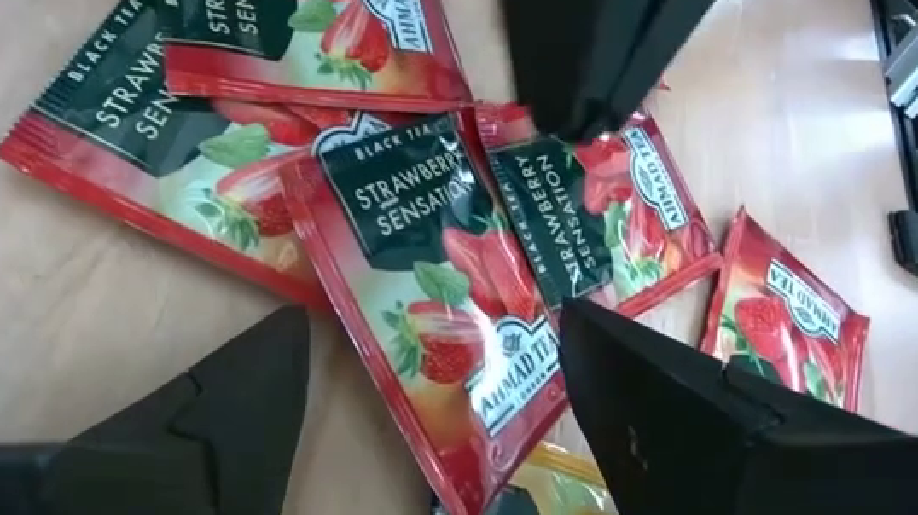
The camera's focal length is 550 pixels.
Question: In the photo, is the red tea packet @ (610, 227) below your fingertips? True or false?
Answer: false

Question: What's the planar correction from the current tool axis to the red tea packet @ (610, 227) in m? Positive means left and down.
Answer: (-0.052, -0.002)

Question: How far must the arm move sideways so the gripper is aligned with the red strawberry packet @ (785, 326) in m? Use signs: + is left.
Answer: -0.115

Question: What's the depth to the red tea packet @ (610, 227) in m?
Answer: 0.149

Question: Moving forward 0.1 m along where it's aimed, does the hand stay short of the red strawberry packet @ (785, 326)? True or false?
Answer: false

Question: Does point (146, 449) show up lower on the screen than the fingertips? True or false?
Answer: true

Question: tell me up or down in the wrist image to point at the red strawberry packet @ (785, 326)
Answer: down

